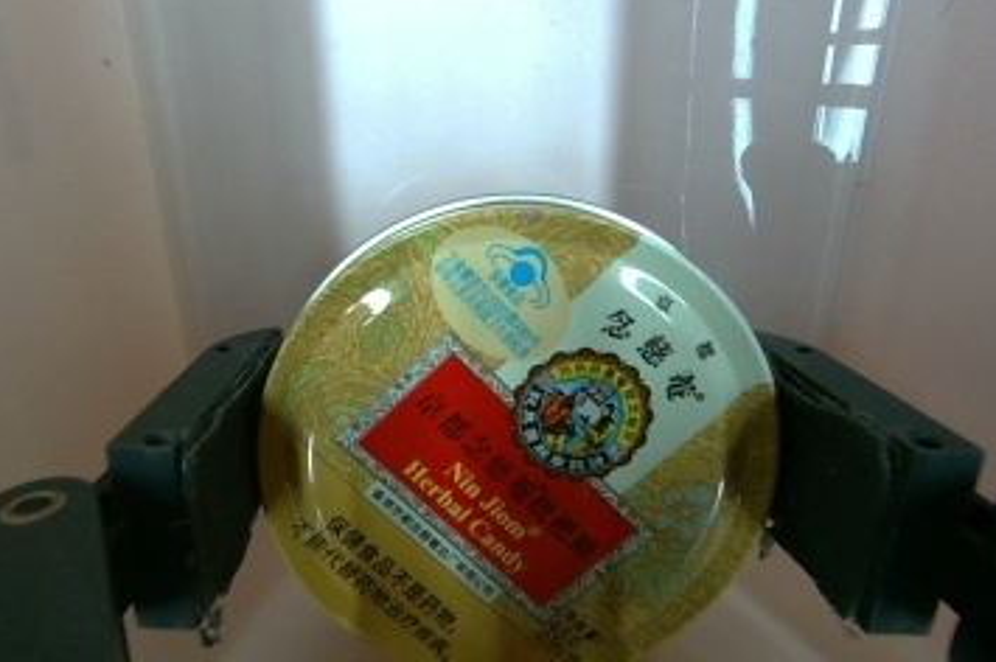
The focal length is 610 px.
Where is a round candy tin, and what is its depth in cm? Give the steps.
Location: (520, 438)
Opposite edges: (265, 427), (775, 427)
Apparent size = 775 - 265 = 510 px
Actual size ≈ 5.9 cm
Distance = focal length · actual size / apparent size = 610 · 5.9 / 510 = 7.1 cm
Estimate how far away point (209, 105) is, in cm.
11.8
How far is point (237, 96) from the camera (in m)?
0.117
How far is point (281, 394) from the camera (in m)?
0.070
